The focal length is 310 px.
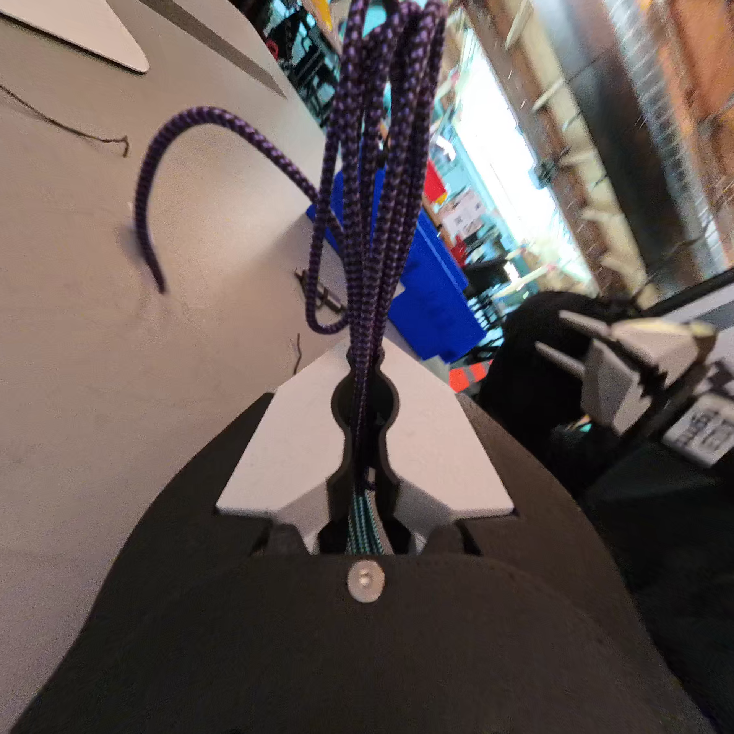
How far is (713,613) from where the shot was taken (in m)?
0.219

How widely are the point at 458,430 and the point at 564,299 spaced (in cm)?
19.2

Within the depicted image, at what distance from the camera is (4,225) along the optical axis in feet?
0.404

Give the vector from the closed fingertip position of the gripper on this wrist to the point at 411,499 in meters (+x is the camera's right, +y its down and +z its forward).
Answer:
(0.010, 0.044, -0.084)

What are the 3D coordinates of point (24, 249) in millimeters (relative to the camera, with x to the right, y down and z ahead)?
(-139, -48, 125)

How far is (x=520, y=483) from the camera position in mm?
69

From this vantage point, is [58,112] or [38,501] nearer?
[38,501]

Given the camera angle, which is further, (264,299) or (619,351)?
(264,299)

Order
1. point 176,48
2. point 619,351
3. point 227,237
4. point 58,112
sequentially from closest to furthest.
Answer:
point 619,351
point 58,112
point 227,237
point 176,48

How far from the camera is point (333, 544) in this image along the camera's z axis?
172mm

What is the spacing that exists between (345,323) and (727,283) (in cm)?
69.6

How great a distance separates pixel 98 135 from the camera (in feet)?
0.593

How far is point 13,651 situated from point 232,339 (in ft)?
0.472

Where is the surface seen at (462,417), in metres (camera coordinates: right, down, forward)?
(0.027, 0.014, 0.086)

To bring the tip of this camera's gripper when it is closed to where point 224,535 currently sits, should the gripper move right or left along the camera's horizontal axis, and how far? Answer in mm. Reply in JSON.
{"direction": "left", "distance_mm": 27}

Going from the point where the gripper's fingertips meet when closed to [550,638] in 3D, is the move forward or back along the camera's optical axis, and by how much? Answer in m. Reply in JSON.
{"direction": "back", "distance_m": 0.108}

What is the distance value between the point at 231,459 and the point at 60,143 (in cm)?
20.5

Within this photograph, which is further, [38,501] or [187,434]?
[187,434]

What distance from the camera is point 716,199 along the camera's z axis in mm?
2941

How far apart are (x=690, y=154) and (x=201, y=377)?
4432 millimetres

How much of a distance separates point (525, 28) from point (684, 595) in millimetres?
7642

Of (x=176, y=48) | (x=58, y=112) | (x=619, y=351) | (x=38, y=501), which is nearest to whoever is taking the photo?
(x=38, y=501)

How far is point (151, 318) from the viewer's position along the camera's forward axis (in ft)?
0.508

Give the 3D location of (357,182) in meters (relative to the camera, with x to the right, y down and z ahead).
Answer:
(-0.002, -0.045, 0.075)

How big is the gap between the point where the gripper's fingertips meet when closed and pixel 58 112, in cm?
20.7

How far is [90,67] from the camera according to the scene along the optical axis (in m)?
0.201

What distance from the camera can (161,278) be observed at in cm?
16.6
